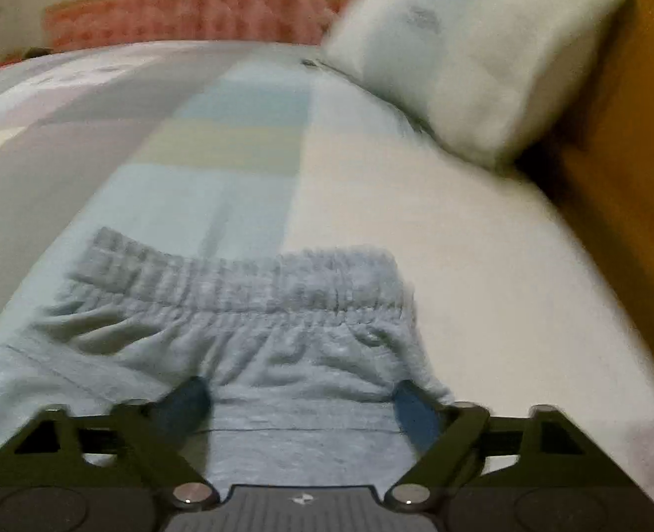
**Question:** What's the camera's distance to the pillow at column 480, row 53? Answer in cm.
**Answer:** Along the camera's viewing axis, the pillow at column 480, row 53 is 35cm out.

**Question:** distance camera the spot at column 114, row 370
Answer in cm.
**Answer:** The camera is separated from the spot at column 114, row 370 by 12cm.

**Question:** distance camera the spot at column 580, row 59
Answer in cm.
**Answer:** The distance from the camera to the spot at column 580, row 59 is 30cm.

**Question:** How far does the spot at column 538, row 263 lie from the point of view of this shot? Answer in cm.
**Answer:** The depth at the spot at column 538, row 263 is 27cm.

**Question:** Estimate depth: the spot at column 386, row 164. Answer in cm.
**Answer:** Seen from the camera, the spot at column 386, row 164 lies at a depth of 36cm.

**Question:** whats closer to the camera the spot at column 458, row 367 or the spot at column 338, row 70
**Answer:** Of the spot at column 458, row 367 and the spot at column 338, row 70, the shallower in depth is the spot at column 458, row 367.

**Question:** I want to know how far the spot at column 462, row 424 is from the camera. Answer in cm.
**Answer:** The camera sees the spot at column 462, row 424 at a depth of 8cm.

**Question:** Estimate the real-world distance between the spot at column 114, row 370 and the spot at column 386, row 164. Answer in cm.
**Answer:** A straight line from the spot at column 114, row 370 to the spot at column 386, row 164 would be 32cm long.

